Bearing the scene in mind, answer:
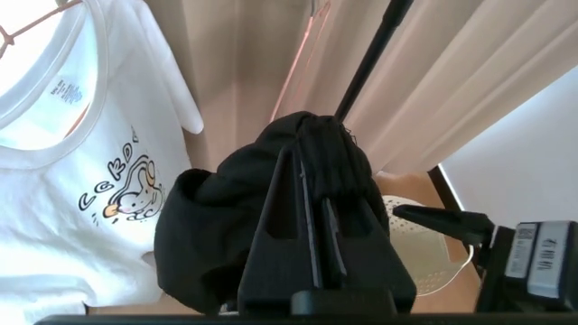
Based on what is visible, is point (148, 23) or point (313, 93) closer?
point (148, 23)

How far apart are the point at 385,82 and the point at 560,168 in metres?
0.769

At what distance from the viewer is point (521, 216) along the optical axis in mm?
1201

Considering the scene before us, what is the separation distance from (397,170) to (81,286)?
141.8 centimetres

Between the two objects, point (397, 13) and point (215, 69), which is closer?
point (397, 13)

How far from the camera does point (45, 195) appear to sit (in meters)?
0.356

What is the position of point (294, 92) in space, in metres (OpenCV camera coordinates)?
(0.022, -0.186, 0.779)

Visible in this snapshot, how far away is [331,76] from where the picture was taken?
0.776 metres

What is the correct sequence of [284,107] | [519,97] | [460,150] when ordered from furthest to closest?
[460,150] > [519,97] > [284,107]

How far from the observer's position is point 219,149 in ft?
2.976

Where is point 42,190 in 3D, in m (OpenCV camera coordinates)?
(-0.289, 0.032, 0.348)

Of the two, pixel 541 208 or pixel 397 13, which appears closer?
pixel 397 13

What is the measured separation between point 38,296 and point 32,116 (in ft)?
0.756

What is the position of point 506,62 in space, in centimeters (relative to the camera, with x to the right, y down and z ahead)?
(64.9, -29.7, 86.6)

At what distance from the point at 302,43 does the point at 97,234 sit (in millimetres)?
537

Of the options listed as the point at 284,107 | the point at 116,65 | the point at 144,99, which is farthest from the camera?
the point at 284,107

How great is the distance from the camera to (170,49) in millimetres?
524

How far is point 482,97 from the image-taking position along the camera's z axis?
1036mm

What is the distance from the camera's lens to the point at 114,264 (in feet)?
1.793

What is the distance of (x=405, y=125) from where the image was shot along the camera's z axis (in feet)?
3.485

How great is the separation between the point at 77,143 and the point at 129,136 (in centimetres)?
12.6

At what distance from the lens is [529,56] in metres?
0.874

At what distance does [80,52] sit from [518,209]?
1.518 m
